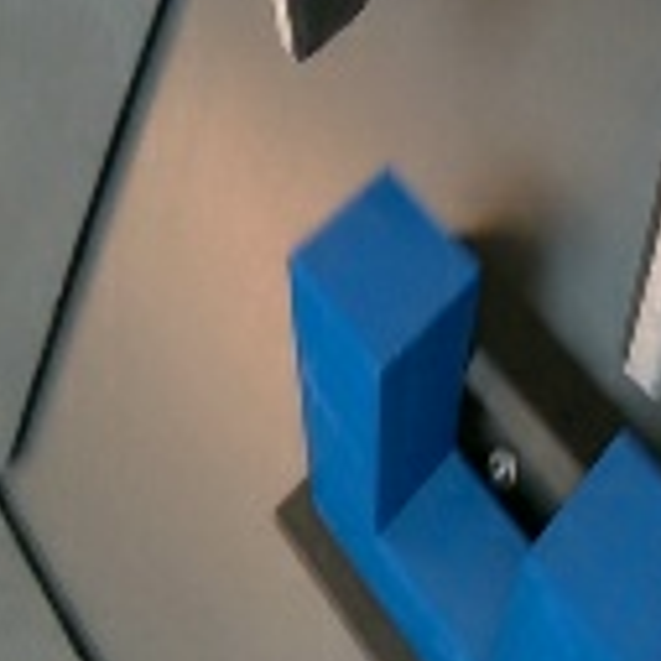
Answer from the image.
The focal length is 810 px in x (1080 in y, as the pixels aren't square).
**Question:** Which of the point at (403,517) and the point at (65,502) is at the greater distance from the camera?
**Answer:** the point at (65,502)

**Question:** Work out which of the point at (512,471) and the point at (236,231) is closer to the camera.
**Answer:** the point at (512,471)

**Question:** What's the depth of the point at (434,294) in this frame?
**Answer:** roughly 17.2 cm

